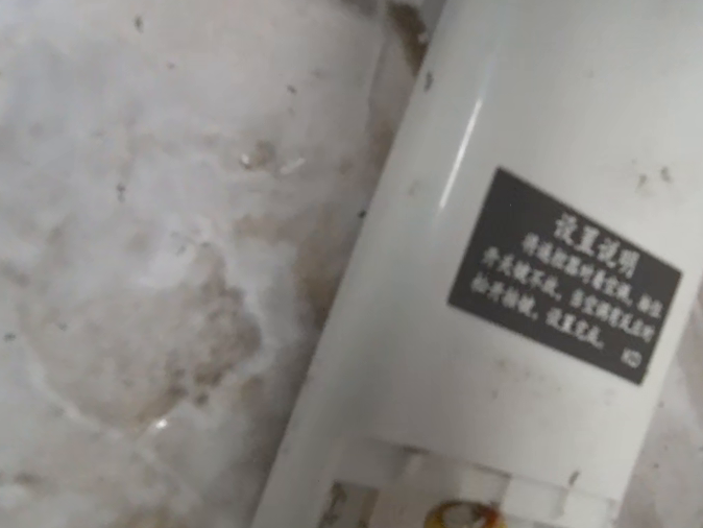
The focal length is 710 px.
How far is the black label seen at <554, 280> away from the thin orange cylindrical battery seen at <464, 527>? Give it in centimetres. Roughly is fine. 3 cm
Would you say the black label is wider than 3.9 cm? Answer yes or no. No
